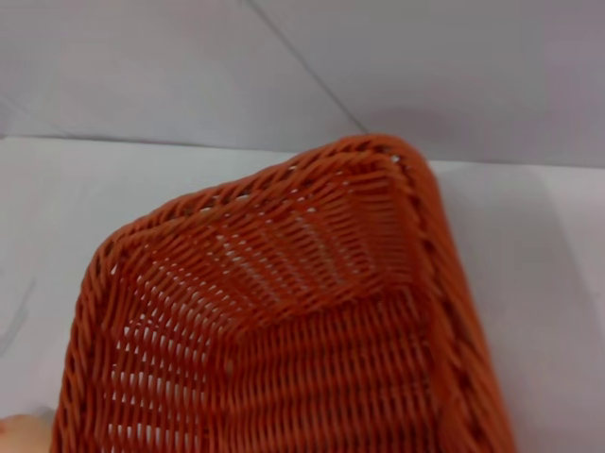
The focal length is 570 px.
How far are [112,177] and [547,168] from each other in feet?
1.238

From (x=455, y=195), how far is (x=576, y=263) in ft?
0.276

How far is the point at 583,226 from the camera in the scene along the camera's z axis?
313mm

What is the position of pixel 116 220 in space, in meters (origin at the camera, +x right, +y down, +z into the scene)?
(-0.167, -0.006, 0.500)

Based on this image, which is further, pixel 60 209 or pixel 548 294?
pixel 60 209

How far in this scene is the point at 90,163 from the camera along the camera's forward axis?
1.861 ft

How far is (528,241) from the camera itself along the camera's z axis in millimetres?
324

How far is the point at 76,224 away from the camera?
531 mm

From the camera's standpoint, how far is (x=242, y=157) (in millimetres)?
451

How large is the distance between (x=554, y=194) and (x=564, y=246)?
0.110ft

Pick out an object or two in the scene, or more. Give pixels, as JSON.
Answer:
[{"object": "orange basket", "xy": [283, 330]}]

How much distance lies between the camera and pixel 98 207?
52.4 centimetres

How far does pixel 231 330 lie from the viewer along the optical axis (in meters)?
0.380

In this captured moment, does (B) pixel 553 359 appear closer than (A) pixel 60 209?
Yes

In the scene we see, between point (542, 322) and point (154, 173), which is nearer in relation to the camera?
point (542, 322)

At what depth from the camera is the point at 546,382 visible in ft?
0.938

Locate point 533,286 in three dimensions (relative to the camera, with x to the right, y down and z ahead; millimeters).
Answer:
(121, 32, 311)

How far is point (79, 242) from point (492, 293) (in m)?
0.364
